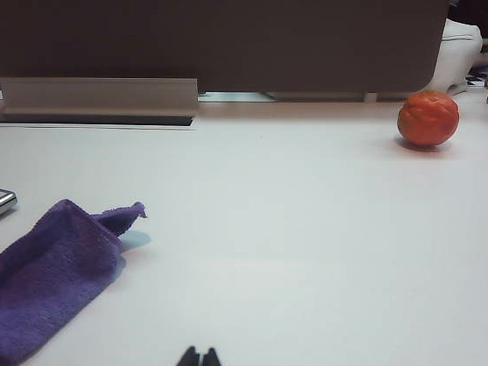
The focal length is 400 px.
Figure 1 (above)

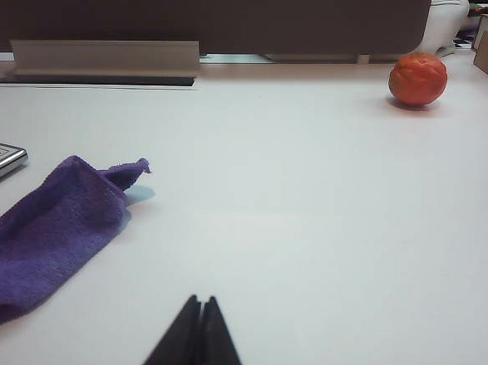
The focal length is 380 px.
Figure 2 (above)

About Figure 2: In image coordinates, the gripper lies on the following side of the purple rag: right.
